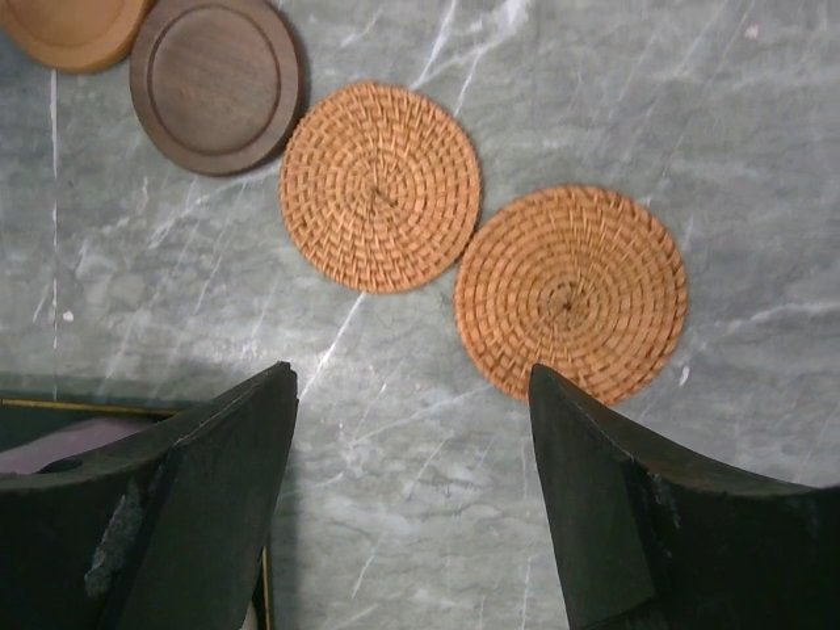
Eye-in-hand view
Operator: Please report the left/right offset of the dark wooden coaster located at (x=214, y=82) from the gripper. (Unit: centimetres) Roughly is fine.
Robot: left: 10 cm
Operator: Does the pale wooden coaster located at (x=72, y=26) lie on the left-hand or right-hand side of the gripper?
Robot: left
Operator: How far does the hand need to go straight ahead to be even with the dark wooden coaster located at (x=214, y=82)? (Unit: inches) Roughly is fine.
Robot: roughly 6 in
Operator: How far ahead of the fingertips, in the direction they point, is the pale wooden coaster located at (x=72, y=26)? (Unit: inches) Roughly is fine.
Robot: roughly 7 in
